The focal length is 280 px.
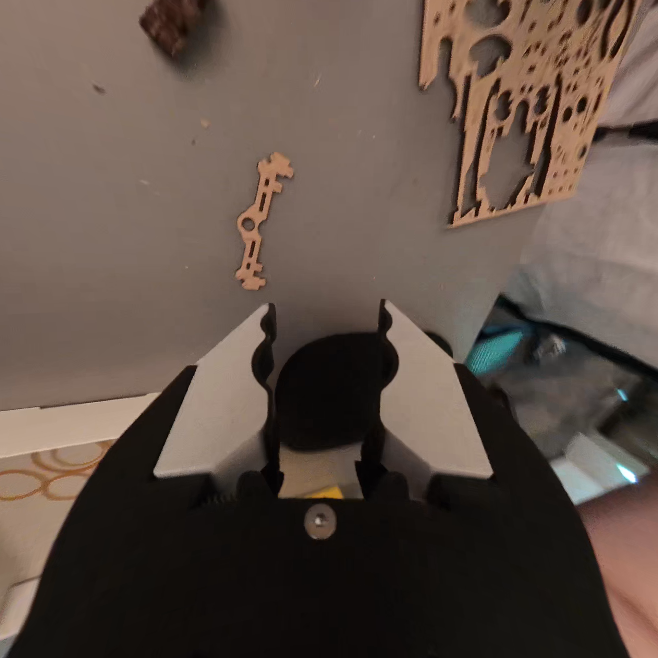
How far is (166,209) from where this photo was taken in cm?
14.0

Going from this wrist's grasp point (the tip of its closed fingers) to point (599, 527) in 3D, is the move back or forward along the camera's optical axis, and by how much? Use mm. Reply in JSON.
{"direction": "forward", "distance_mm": 52}

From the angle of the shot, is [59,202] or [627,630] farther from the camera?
[627,630]

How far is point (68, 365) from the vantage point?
0.159 m

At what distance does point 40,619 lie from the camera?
1.69 inches

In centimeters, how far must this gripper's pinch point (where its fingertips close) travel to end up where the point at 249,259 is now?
5.6

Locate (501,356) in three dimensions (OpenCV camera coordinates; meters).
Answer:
(0.351, 0.057, 0.562)

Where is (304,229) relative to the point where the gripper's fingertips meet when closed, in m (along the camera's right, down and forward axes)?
(-0.015, -0.048, 0.020)

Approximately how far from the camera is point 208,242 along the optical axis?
15.5cm

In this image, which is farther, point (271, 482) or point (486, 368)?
point (486, 368)

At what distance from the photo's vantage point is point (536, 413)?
2629 mm

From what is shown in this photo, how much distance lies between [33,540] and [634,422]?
5.051 meters

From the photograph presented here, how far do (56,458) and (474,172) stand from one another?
348 mm

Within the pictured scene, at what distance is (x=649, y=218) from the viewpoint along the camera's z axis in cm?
28.0

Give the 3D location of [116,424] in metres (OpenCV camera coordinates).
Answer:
(-0.125, 0.056, 0.162)

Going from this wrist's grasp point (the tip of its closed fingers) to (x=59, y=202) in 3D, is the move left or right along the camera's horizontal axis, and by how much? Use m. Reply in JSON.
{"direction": "left", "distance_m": 0.119}

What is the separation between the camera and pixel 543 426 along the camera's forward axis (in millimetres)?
2887

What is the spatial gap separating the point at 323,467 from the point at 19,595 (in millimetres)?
262

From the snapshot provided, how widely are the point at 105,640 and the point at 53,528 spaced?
0.271m

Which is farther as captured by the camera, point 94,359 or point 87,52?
point 94,359

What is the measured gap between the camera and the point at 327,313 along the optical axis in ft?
0.697

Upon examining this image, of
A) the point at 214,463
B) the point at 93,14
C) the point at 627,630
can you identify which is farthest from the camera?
the point at 627,630

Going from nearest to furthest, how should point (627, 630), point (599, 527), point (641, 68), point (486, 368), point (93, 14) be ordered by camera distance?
point (93, 14) → point (627, 630) → point (599, 527) → point (641, 68) → point (486, 368)

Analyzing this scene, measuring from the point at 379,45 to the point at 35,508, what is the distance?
0.361 metres

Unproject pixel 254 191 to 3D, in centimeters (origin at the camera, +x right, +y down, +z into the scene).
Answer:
(-4.1, -7.5, 15.1)

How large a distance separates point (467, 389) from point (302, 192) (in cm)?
13.8

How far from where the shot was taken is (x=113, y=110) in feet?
0.378
